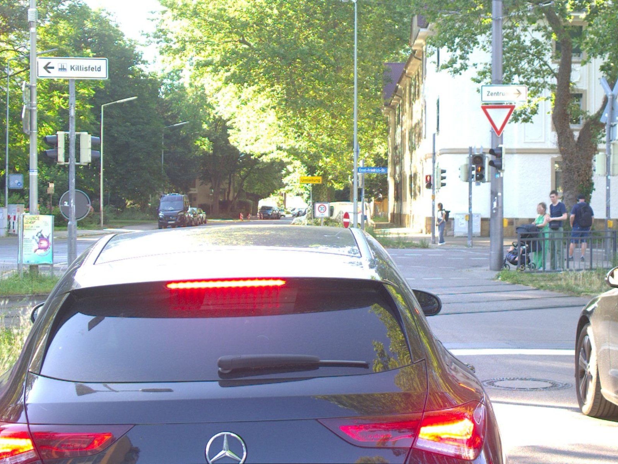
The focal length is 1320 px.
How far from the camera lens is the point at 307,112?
6313 cm

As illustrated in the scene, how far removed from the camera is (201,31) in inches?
2566

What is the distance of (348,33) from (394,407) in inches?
2381

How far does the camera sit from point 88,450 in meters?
3.62

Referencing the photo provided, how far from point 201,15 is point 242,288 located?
61.6m

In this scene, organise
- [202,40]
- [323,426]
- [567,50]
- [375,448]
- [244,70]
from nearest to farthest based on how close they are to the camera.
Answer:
[323,426], [375,448], [567,50], [202,40], [244,70]

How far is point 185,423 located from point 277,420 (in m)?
0.28

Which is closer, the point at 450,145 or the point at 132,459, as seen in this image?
the point at 132,459

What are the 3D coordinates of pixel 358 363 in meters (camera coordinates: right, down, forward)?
(0.14, 0.38, 3.84)

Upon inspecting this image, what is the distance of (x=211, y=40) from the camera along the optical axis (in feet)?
222

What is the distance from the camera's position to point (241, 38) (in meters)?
63.5

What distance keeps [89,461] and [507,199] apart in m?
55.8

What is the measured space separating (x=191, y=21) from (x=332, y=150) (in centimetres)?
1110

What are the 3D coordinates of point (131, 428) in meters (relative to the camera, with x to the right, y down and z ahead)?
(-0.49, 0.53, 3.62)

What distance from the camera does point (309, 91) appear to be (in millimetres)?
65385

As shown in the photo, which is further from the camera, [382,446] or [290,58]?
[290,58]

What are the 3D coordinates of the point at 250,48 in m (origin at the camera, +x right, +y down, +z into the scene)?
(-2.76, -8.58, 62.41)

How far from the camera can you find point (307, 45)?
62984 millimetres

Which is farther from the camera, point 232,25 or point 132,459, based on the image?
point 232,25

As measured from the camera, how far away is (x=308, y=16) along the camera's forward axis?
61795 mm

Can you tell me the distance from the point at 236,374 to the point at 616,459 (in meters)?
4.63

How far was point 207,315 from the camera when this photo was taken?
402 centimetres

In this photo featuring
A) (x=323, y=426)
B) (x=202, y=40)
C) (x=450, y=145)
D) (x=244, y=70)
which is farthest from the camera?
(x=244, y=70)
